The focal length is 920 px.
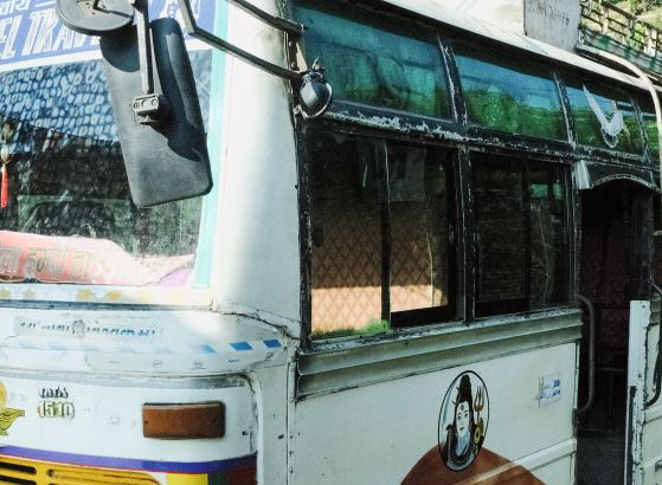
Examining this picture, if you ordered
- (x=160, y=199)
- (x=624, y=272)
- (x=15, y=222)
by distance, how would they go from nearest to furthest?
(x=160, y=199) < (x=15, y=222) < (x=624, y=272)

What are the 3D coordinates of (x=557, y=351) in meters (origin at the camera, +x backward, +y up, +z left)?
(-3.87, -0.46, -0.93)

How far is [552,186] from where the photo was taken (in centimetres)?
386

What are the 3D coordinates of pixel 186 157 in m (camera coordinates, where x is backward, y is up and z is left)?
(-2.18, 0.20, 0.34)

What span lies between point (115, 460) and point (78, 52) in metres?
1.18

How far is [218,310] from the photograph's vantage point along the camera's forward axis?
2257 mm

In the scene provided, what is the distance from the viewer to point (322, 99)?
2.46m

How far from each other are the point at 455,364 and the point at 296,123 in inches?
43.3

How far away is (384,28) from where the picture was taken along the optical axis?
3.04 m

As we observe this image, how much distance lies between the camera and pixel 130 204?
8.07 ft

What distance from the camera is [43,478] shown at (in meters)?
2.32

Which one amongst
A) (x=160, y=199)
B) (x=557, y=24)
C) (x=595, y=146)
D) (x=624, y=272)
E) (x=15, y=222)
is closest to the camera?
(x=160, y=199)

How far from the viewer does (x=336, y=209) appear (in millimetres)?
2698

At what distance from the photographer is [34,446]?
233cm

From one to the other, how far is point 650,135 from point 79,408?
11.7 feet

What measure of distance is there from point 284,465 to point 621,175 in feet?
8.57

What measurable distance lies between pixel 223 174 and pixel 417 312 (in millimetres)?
936

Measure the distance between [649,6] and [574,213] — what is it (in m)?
76.2

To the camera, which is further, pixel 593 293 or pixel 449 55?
pixel 593 293

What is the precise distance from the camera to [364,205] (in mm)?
2809

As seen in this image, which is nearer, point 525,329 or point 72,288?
point 72,288

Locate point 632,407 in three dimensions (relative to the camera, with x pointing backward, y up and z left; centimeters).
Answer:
(-452, -80, -145)

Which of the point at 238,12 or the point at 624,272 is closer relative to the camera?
the point at 238,12
